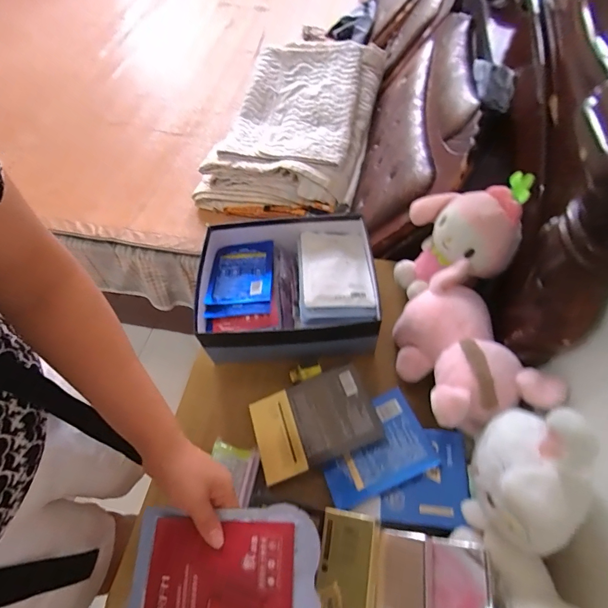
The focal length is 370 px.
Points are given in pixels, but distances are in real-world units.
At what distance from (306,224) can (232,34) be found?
1.292m

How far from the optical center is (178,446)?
0.375 m

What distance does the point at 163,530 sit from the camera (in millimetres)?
394

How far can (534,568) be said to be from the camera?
1.190 ft

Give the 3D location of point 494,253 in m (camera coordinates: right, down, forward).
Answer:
(0.284, -0.075, 0.552)

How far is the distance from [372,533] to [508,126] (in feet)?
2.406

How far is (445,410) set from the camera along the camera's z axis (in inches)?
17.35

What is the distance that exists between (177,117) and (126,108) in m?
0.241

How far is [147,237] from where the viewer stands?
3.178 feet

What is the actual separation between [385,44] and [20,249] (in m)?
1.349

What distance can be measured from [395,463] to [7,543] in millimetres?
429

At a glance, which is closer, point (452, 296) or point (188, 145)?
point (452, 296)

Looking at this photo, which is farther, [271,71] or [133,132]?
[133,132]

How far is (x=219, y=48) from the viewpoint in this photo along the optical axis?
1524 millimetres

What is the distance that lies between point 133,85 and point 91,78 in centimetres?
22.2

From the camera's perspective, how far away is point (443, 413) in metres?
0.440

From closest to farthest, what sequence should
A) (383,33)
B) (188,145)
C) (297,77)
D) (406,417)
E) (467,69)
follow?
1. (406,417)
2. (467,69)
3. (297,77)
4. (188,145)
5. (383,33)

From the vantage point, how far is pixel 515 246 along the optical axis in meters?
0.548

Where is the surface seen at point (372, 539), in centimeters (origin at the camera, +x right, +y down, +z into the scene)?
(7.8, 27.0, 42.4)

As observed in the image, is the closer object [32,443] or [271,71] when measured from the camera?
[32,443]

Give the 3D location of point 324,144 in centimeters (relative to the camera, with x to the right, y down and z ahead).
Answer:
(5.2, -40.8, 94.8)

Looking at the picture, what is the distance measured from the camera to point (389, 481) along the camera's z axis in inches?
19.38

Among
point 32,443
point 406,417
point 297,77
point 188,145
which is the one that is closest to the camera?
point 32,443
